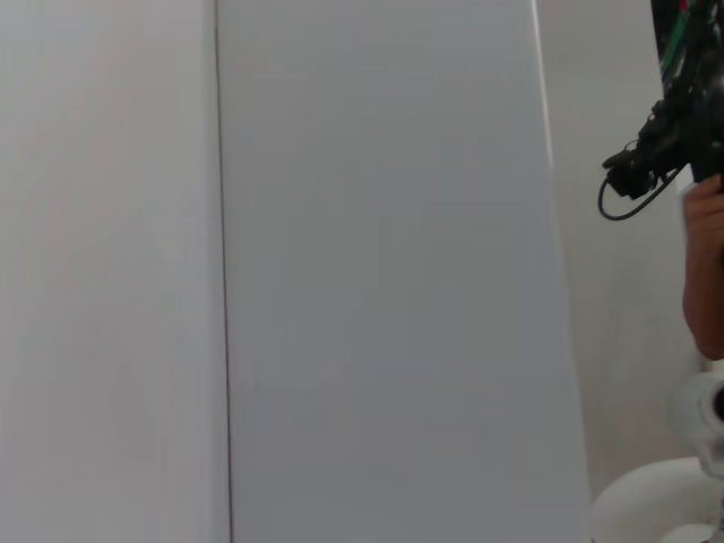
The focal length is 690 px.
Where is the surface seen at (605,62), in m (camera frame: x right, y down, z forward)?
(0.489, -0.413, 1.355)

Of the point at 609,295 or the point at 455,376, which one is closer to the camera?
the point at 455,376

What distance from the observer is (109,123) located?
0.651 metres

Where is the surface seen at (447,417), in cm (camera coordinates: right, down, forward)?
(10.3, 15.8, 76.2)

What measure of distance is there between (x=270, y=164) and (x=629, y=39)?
0.872 meters

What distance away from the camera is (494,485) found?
0.743 meters

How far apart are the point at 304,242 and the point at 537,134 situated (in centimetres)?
29.5

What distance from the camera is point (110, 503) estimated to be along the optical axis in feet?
1.953

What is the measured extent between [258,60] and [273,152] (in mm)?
121

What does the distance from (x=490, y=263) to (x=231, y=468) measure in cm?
38.4

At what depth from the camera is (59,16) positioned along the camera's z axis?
0.596 m

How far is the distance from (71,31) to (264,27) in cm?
31.0

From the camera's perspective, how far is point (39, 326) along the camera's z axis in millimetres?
531

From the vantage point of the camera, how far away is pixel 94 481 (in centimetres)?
57.8

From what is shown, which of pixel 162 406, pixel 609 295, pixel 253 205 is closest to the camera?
pixel 162 406

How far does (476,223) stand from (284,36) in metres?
0.339

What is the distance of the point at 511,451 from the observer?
74.5 cm

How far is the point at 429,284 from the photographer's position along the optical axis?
0.785m

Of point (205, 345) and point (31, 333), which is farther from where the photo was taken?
point (205, 345)

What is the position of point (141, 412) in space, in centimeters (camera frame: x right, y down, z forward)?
(-20.1, 13.1, 65.6)

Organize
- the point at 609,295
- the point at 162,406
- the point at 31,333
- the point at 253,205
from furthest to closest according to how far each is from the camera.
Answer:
the point at 609,295 → the point at 253,205 → the point at 162,406 → the point at 31,333

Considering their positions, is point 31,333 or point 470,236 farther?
point 470,236

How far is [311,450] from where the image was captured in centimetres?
79.2
